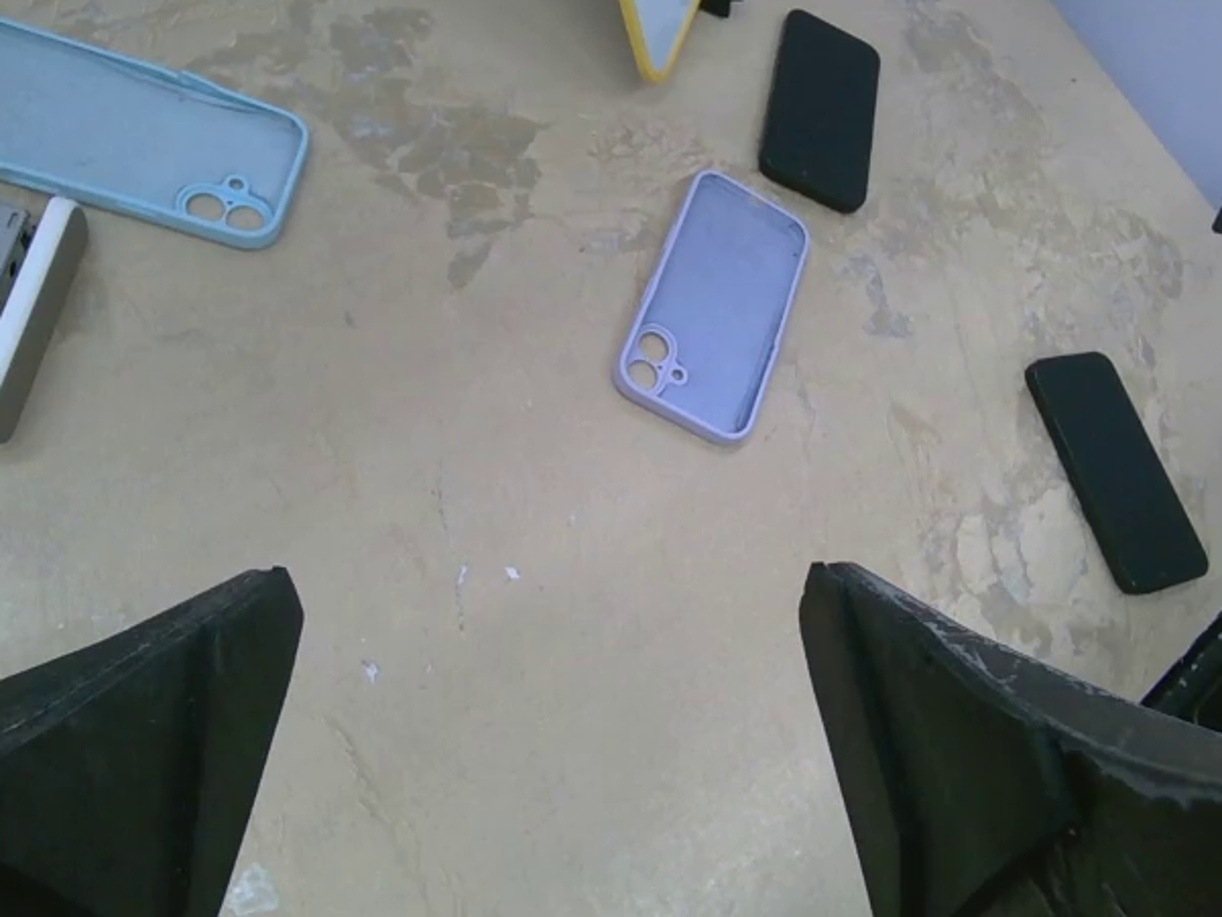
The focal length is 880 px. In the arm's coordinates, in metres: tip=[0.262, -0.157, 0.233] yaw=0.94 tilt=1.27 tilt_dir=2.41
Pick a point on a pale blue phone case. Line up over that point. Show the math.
Pale blue phone case: at (37, 108)
Going straight down, the gripper lands at: (402, 722)
Offset right in the picture ≈ -0.184 m
Offset up in the picture ≈ 0.248 m
Picture right, in the arm's axes = (cos(yaw), sin(yaw)) = (cos(0.94), sin(0.94)) = (0.590, 0.808)
Picture up, in the arm's axes = (-sin(yaw), cos(yaw)) = (-0.808, 0.590)
Move = offset right × picture right + offset up × picture up = -0.184 × (0.590, 0.808) + 0.248 × (-0.808, 0.590) = (-0.309, -0.002) m
Target = tip + move = (0.262, -0.157) + (-0.309, -0.002) = (-0.047, -0.159) m
Length of the move = √((-0.309)² + (-0.002)²) = 0.309 m
Already lined up (within 0.02 m)? 0.309 ≥ 0.02, so no
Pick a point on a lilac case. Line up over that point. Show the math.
Lilac case: at (696, 358)
Going straight down, the gripper lands at: (402, 722)
Offset right in the picture ≈ 0.130 m
Offset up in the picture ≈ 0.183 m
Picture right, in the arm's axes = (cos(yaw), sin(yaw)) = (cos(0.94), sin(0.94)) = (0.590, 0.808)
Picture up, in the arm's axes = (-sin(yaw), cos(yaw)) = (-0.808, 0.590)
Move = offset right × picture right + offset up × picture up = 0.130 × (0.590, 0.808) + 0.183 × (-0.808, 0.590) = (-0.071, 0.213) m
Target = tip + move = (0.262, -0.157) + (-0.071, 0.213) = (0.191, 0.056) m
Length of the move = √((-0.071)² + 0.213²) = 0.225 m
Already lined up (within 0.02 m)? 0.225 ≥ 0.02, so no
